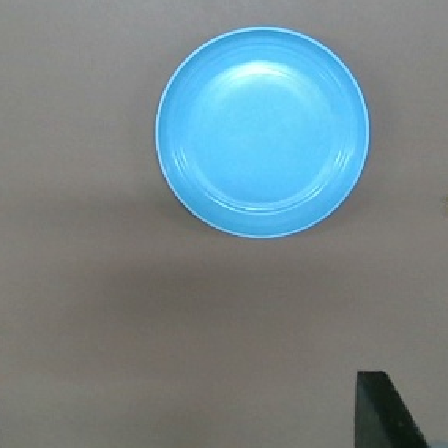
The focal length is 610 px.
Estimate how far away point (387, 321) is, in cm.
62.0
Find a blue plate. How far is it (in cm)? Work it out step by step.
Location: (262, 122)
Endpoints: (155, 132), (368, 132)
Span in the image = 368 - 155 = 213 px
Physical span: about 19.8 cm
Distance = focal length * physical span / span in the image = 610 * 19.8 / 213 = 56.7 cm
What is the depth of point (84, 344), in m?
0.626
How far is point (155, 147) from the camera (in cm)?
59.6
